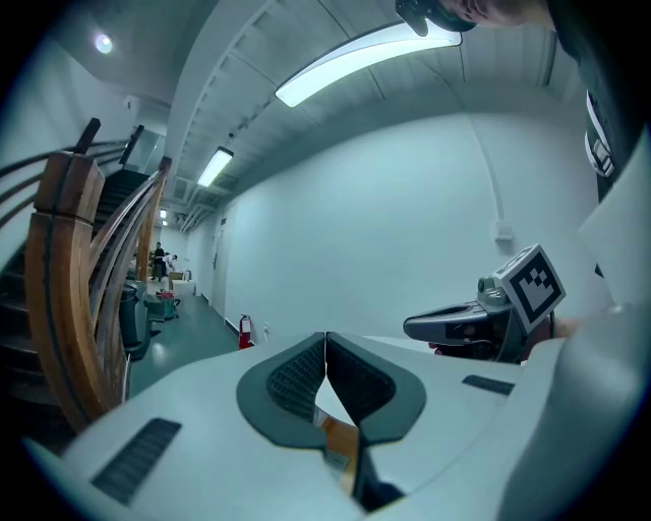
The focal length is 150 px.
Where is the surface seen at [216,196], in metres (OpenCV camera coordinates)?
(-2.564, -1.427, 3.063)

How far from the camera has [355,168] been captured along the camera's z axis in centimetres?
108.5

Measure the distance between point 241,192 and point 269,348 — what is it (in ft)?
9.696

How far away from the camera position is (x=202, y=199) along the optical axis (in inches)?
121.22

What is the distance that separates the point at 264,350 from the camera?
0.076m

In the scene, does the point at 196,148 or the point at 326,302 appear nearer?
the point at 326,302

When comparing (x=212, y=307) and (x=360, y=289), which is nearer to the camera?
(x=360, y=289)

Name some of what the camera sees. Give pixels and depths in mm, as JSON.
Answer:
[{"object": "red fire extinguisher", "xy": [244, 328], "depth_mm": 1538}]

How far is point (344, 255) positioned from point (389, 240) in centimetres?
32.1

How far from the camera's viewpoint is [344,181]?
1.135 m

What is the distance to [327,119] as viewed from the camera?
4.373 feet

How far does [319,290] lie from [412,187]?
0.949 meters

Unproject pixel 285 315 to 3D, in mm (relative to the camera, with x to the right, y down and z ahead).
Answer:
(-367, 546, 1355)

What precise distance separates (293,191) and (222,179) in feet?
7.093

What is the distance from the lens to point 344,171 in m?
1.145

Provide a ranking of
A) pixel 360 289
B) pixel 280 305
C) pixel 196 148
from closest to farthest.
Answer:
pixel 360 289 < pixel 280 305 < pixel 196 148

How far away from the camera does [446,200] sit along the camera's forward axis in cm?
70.3

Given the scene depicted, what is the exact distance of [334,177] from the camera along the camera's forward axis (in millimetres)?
1199
